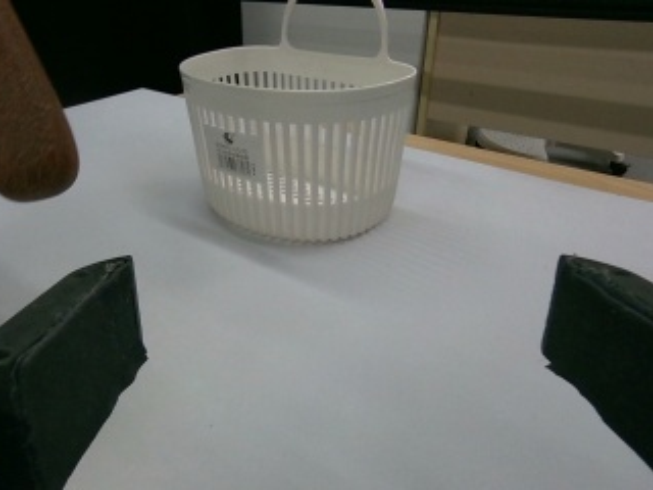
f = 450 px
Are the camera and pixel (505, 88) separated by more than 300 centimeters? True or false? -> False
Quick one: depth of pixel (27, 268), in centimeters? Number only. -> 26.6
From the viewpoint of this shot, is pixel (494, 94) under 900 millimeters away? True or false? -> False
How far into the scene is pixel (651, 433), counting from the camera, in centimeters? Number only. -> 7.3
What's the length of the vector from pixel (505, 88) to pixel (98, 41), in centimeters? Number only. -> 111.1
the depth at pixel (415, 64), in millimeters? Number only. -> 1416
